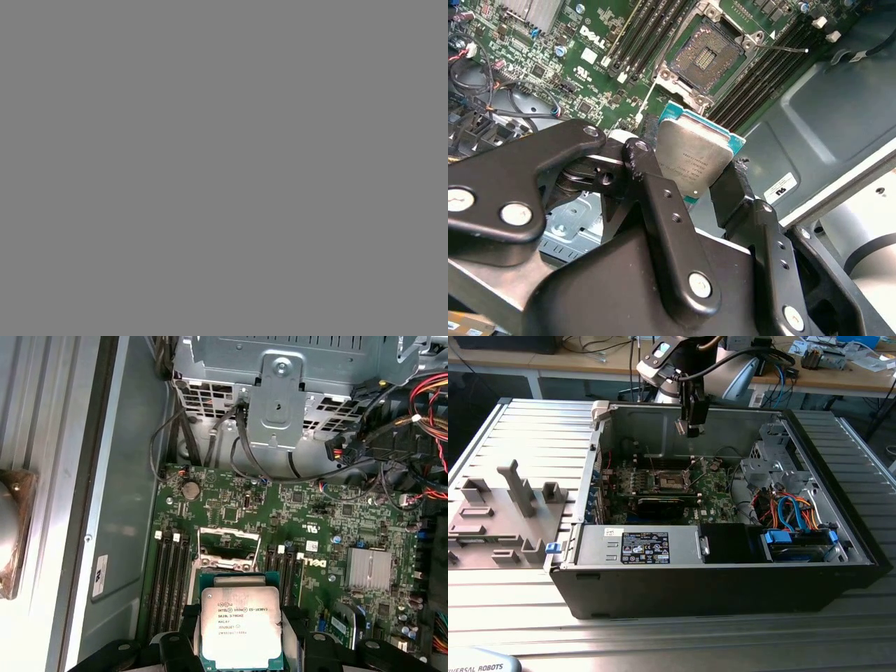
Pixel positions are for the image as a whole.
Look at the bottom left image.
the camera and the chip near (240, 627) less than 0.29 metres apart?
Yes.
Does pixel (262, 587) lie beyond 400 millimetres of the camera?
No.
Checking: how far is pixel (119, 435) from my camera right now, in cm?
21.1
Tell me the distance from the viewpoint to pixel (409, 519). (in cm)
31.4
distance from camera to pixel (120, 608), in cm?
26.2
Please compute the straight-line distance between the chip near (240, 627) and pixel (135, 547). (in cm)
16.8
